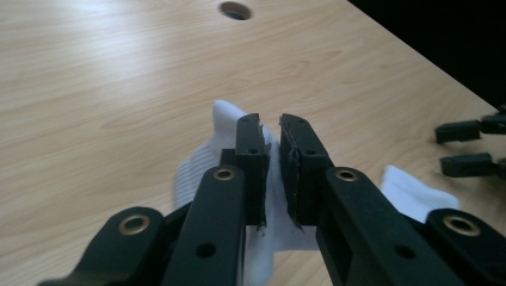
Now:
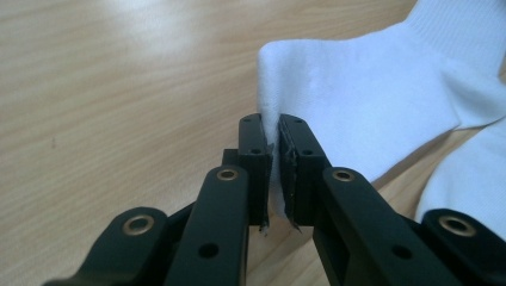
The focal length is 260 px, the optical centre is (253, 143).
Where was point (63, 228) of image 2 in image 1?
out of view
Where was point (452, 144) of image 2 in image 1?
out of view
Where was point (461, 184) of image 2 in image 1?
out of view
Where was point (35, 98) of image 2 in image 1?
out of view
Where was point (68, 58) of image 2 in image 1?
out of view
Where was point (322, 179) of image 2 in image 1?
on the gripper
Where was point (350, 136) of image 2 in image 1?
out of view
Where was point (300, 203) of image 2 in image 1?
on the gripper
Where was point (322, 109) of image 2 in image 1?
out of view
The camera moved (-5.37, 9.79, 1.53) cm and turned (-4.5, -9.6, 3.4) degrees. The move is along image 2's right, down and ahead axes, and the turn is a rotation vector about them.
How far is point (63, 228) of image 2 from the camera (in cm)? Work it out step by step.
Same point in image 1: out of view, so can't triangulate
Estimated depth ≈ 11.5 cm
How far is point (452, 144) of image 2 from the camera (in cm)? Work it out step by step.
Same point in image 1: out of view, so can't triangulate
Estimated depth ≈ 14.9 cm
